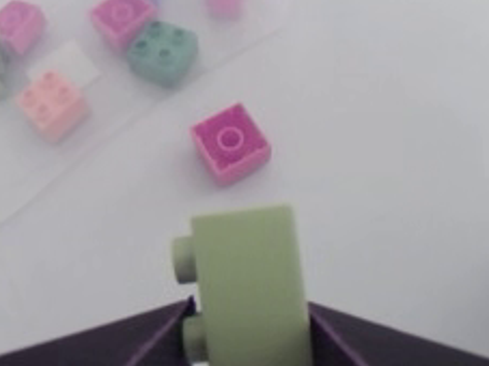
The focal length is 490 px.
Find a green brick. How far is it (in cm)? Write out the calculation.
Position in the image: (246, 293)
Endpoints: (196, 301), (303, 287)
Apparent size = √((303 − 196)² + (301 − 287)²) = 108 px
Actual size ≈ 2.0 cm
Distance = focal length × actual size / apparent size = 490 × 2.0 / 108 = 9.1 cm
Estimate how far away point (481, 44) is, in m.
0.302
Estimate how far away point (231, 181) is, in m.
0.262
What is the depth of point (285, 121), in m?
0.280
